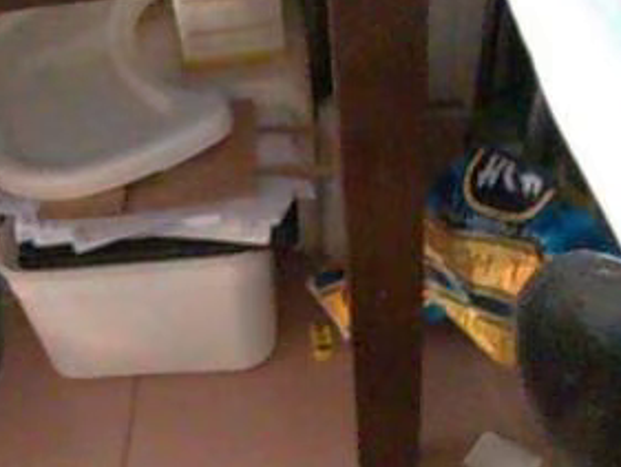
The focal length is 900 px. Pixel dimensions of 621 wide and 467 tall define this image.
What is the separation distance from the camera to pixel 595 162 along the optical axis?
0.277 m

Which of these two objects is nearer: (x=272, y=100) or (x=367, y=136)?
(x=367, y=136)

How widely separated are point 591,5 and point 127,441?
2.907 feet

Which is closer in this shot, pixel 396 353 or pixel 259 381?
pixel 396 353

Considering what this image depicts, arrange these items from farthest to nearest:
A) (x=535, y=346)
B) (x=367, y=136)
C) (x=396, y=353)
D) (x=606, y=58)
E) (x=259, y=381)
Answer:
(x=259, y=381), (x=396, y=353), (x=367, y=136), (x=606, y=58), (x=535, y=346)

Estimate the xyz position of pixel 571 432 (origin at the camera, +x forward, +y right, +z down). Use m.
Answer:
(0.096, 0.026, 0.020)

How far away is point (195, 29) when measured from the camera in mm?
1082

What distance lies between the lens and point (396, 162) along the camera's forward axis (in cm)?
66.5

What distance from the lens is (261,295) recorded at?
105.3 cm

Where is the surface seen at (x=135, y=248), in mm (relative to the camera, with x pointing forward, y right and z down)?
(993, -192, 18)

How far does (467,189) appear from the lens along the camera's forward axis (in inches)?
39.86

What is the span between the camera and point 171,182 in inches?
39.70

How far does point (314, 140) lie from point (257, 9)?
168 millimetres

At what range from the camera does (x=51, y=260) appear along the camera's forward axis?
99.8 cm

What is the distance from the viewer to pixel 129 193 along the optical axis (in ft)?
3.279

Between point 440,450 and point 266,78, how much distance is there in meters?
0.469

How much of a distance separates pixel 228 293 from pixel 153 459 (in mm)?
217

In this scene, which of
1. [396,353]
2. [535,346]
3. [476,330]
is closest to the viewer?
[535,346]

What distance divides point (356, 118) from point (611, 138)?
0.373 m

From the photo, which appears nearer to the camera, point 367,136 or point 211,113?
point 367,136

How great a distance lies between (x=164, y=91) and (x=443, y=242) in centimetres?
36.3

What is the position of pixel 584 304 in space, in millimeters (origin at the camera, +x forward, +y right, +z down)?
(96, 28, 7)

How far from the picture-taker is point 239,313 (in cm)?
105.6
